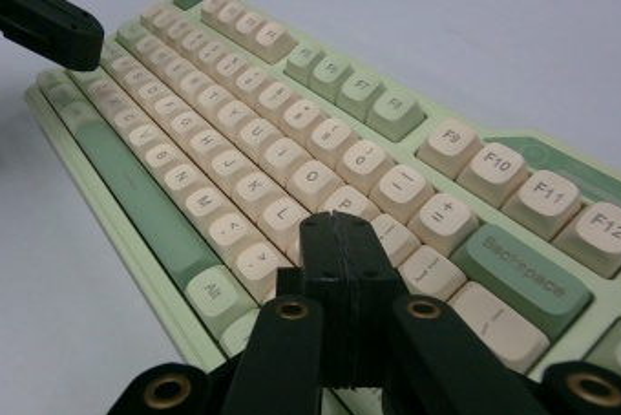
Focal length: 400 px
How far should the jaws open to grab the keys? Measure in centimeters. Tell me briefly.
About 1.6 centimeters, judging by the image.

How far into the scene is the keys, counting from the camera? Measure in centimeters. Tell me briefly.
Approximately 16.5 centimeters.

